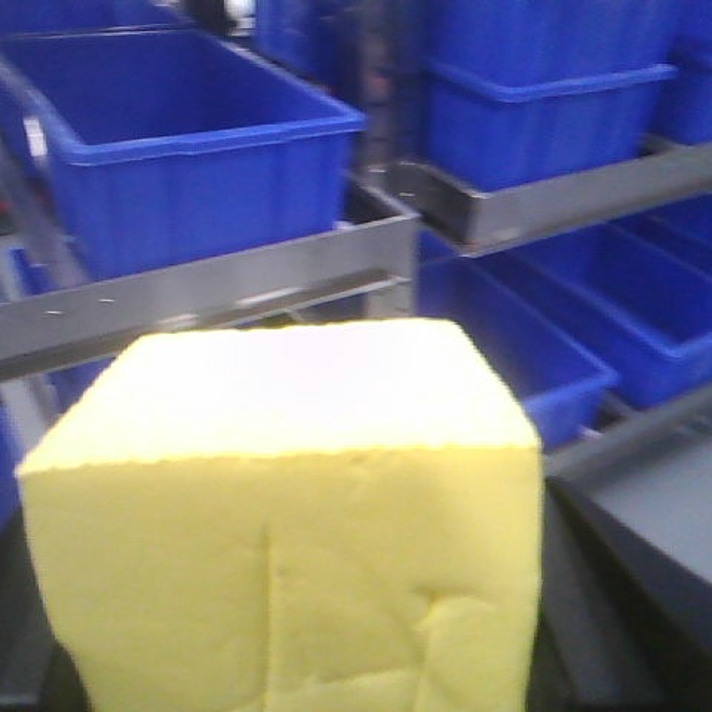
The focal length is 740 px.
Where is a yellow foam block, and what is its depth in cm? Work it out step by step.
Position in the image: (284, 521)
Edge pixels: (24, 515), (542, 515)
Span in the image = 542 - 24 = 518 px
Physical span ≈ 5.8 cm
Depth = focal length × physical span / span in the image = 740 × 5.8 / 518 = 8.3 cm
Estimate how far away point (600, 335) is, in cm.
158.0
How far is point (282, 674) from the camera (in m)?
0.088
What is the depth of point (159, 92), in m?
1.228
